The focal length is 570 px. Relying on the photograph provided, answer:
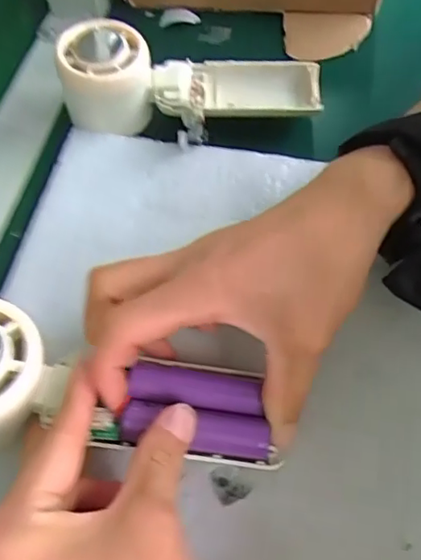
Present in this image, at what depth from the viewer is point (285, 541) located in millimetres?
253

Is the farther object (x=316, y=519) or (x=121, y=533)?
(x=316, y=519)

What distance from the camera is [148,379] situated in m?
0.264

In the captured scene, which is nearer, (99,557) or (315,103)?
(99,557)

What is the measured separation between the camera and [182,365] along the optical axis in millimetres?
275

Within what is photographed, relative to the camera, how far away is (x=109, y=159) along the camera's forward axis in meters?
0.354

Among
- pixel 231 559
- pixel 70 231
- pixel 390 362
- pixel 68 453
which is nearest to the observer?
pixel 68 453

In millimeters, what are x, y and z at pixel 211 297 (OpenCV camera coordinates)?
(0, 7, 234)

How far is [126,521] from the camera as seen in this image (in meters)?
0.204

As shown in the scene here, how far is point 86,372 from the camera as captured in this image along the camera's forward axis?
0.244 meters

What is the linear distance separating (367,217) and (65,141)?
208mm

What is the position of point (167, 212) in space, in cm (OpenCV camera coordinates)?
(-2.6, -4.0, 33.6)

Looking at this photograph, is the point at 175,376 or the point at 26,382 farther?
the point at 175,376

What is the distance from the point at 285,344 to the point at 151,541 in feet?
0.301

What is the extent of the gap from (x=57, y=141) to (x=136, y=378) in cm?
17.5

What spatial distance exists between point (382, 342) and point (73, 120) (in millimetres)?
237

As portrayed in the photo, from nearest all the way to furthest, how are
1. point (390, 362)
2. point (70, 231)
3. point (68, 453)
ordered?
point (68, 453) → point (390, 362) → point (70, 231)

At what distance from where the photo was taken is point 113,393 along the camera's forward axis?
0.242 meters

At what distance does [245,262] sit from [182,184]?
0.125 metres

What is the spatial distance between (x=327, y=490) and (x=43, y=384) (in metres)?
0.135

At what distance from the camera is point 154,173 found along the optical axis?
1.141ft

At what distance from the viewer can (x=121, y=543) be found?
197mm

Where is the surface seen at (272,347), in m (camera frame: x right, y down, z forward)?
(0.027, 0.029, 0.246)
